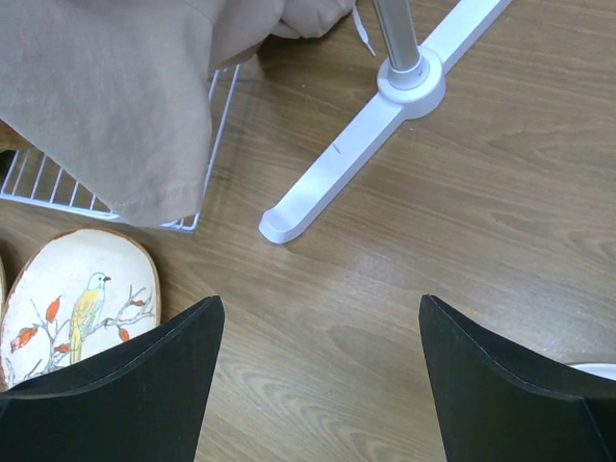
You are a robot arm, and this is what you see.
<question>What's the straight-line gap from fingertip to the peach bird plate @ (84, 297)? (in mm) Leave out the unit.</question>
<answer>369</answer>
